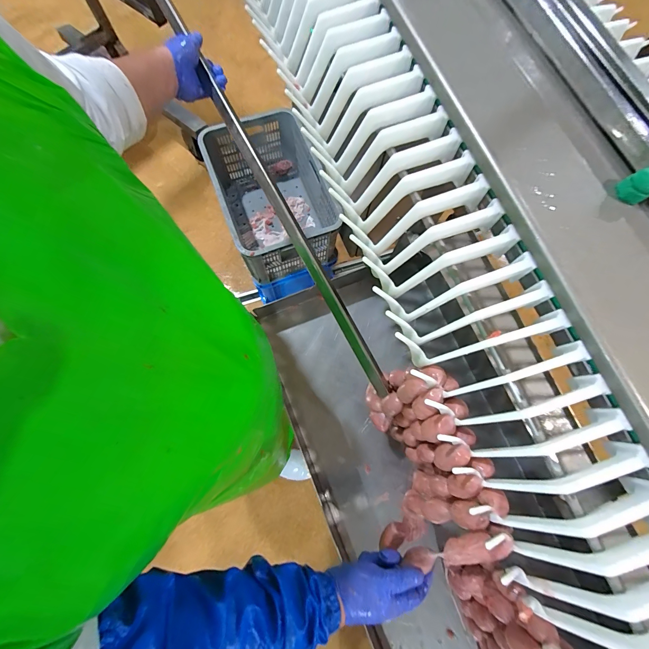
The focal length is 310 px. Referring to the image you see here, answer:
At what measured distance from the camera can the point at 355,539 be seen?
63.7 centimetres

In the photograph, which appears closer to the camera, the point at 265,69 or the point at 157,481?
the point at 157,481

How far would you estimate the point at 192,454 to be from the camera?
0.823 ft

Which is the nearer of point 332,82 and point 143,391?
point 143,391

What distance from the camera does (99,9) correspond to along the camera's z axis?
128.0 centimetres

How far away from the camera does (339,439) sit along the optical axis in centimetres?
67.5

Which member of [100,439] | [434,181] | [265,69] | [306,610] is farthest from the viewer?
[265,69]

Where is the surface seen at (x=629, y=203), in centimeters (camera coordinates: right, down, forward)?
(36.1, -14.3, 37.1)

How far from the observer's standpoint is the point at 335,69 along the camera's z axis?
1.541 feet

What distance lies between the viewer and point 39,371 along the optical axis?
0.165m

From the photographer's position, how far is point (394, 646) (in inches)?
23.00

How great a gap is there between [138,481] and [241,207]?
4.079ft

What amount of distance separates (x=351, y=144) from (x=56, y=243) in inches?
16.60

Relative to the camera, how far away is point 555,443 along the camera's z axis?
0.348 meters

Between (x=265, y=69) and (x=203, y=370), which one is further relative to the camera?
(x=265, y=69)

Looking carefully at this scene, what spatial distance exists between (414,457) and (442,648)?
374 millimetres

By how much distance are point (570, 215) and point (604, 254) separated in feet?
0.206

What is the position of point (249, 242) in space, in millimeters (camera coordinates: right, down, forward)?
(-299, -324, 1245)

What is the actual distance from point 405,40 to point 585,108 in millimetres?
259

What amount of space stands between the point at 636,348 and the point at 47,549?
0.547m

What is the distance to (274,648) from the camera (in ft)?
1.052

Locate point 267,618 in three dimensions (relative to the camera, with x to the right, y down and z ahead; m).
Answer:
(-0.061, 0.311, 0.332)

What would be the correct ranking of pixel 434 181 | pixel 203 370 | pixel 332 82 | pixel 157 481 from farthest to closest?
1. pixel 332 82
2. pixel 434 181
3. pixel 203 370
4. pixel 157 481
